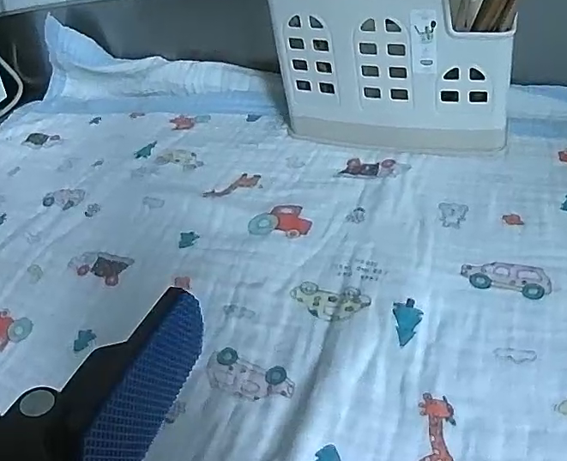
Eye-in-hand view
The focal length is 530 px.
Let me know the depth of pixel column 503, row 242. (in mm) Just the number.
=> 323
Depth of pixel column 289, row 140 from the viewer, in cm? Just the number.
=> 46.7
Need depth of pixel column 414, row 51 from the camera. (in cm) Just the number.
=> 36.1
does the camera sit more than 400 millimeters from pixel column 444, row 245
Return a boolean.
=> false
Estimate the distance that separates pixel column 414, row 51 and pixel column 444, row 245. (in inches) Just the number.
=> 5.7
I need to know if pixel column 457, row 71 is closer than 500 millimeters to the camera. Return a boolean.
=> true
